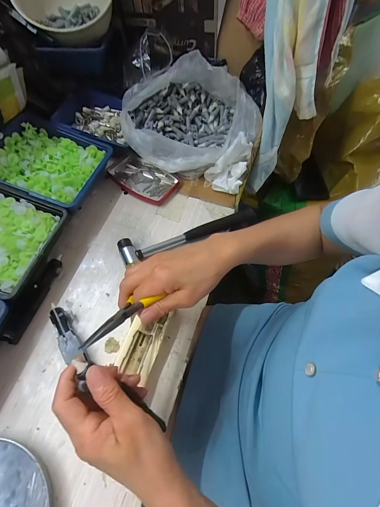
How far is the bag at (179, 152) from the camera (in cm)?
48.0
